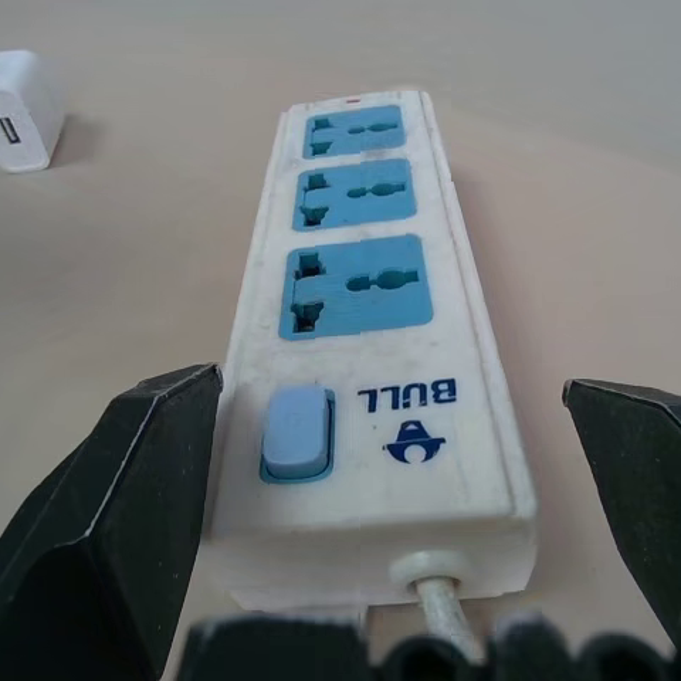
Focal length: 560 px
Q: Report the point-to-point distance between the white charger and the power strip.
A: 203 mm
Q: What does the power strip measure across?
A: 57 mm
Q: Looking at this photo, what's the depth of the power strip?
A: 115 mm
